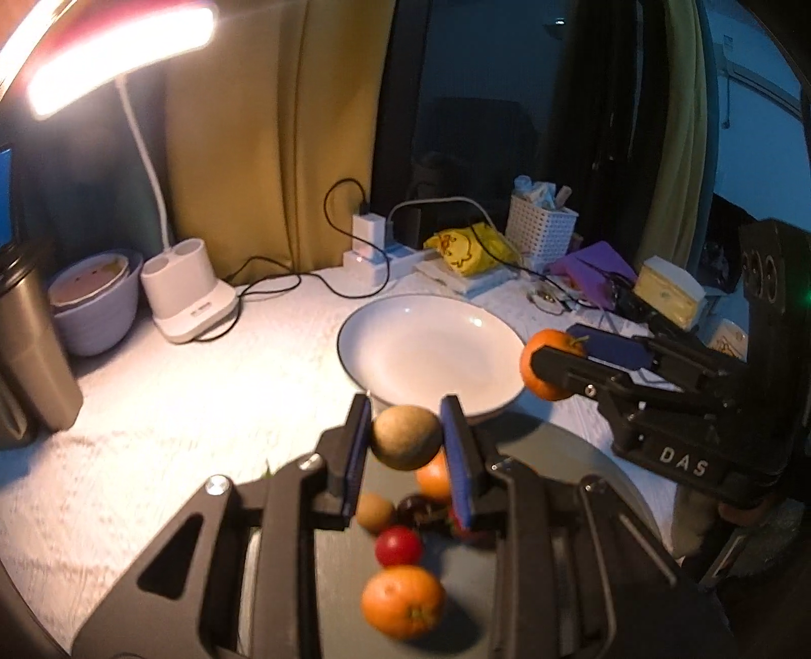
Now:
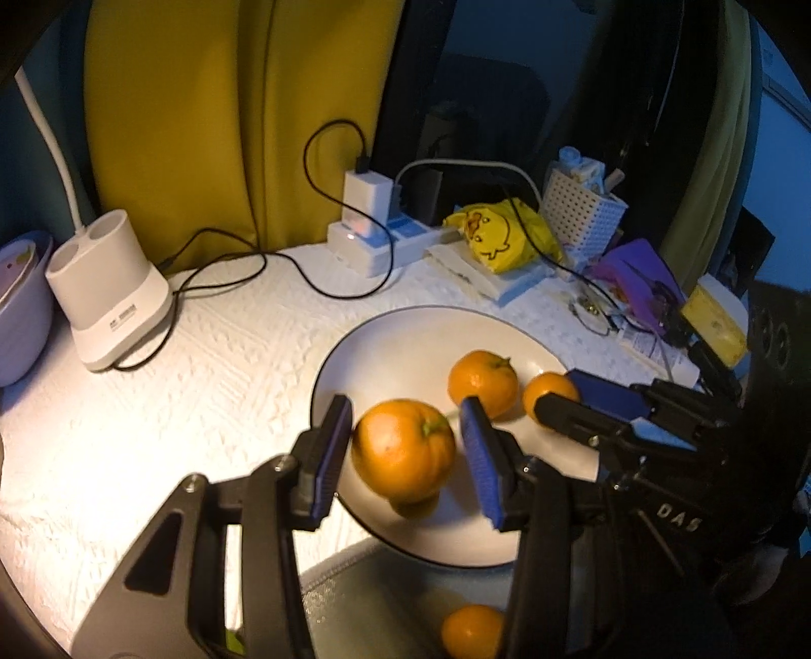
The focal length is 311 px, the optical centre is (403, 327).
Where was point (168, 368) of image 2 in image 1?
[237, 339]
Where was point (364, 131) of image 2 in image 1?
[363, 185]
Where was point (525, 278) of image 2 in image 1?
[489, 278]
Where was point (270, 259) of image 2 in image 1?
[303, 277]
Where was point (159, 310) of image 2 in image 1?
[229, 304]
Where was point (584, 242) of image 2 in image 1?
[541, 249]
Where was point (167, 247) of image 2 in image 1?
[228, 268]
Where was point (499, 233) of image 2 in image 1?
[463, 248]
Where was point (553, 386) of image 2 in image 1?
moved
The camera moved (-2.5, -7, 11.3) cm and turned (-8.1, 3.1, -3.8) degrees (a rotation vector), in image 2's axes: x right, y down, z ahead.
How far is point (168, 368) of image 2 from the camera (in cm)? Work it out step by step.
Same point in image 1: (237, 339)
Lens distortion: too large to triangulate
Estimated depth ≈ 17.2 cm
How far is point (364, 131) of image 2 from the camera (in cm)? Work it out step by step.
Same point in image 1: (363, 185)
Lens distortion: too large to triangulate
Estimated depth ≈ 23.8 cm
